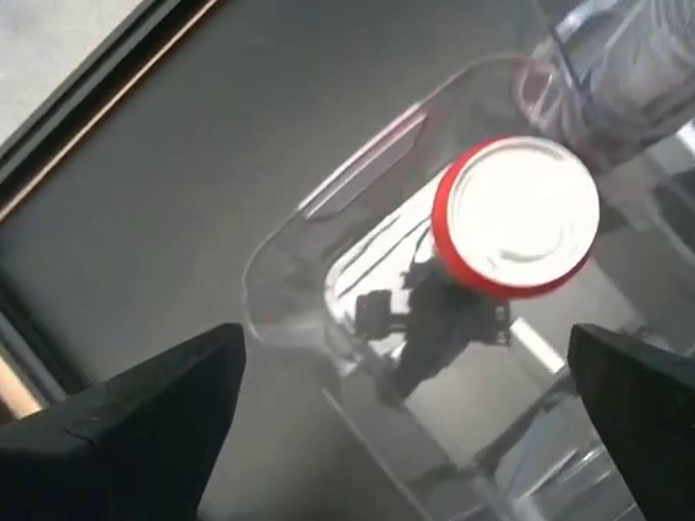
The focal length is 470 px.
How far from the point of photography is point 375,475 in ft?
0.969

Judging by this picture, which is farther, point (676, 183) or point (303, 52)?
point (303, 52)

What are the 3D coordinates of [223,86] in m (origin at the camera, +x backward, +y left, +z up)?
(-0.327, 0.085, 0.120)

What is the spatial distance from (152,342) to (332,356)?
0.411 feet

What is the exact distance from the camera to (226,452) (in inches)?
12.34

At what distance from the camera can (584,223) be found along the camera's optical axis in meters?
0.164

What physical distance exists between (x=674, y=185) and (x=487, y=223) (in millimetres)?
180

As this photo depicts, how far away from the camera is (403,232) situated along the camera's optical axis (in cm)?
29.9

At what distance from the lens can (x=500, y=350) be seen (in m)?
0.285

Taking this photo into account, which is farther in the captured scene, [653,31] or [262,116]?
[262,116]

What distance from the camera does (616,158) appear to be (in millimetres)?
258

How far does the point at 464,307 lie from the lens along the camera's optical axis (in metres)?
0.290

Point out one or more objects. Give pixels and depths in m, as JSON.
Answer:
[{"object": "red can", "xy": [513, 217], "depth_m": 0.169}]

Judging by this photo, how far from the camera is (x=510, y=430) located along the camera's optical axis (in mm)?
282

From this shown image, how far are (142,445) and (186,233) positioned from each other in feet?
0.901

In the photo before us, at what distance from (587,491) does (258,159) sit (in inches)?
11.60

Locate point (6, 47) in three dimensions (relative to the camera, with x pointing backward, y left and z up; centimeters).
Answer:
(-109.1, 76.6, 48.1)

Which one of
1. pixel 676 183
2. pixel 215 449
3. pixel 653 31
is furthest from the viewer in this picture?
pixel 676 183
